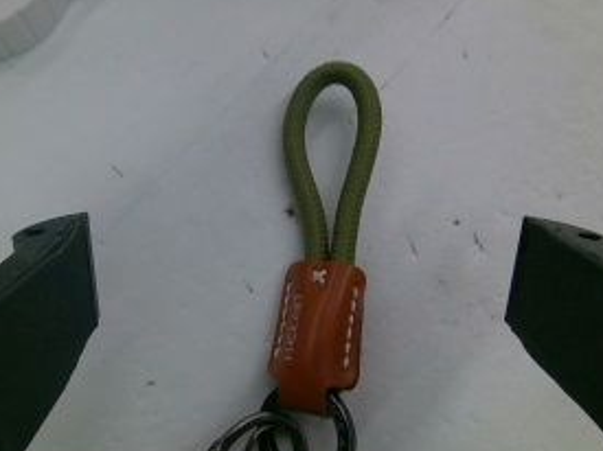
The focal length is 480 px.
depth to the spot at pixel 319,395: 12.0 cm
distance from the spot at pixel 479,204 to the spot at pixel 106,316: 11.9 cm
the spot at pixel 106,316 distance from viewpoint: 13.3 cm
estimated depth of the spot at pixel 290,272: 13.7 cm
